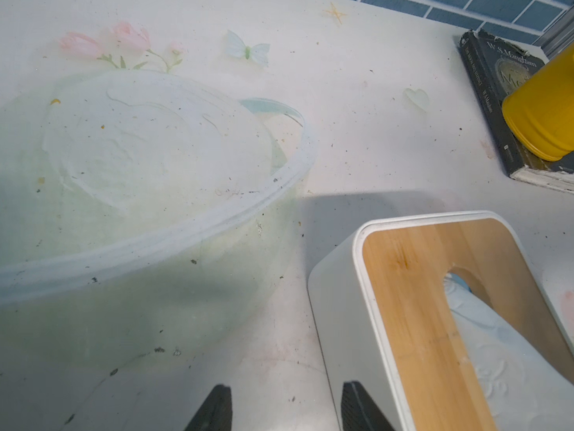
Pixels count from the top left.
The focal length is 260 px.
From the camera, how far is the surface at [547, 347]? It's about 13.1 centimeters away.
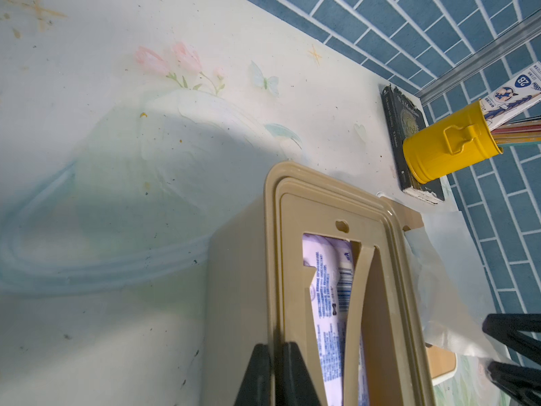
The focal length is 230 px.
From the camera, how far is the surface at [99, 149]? It's about 16.5 centimeters away.
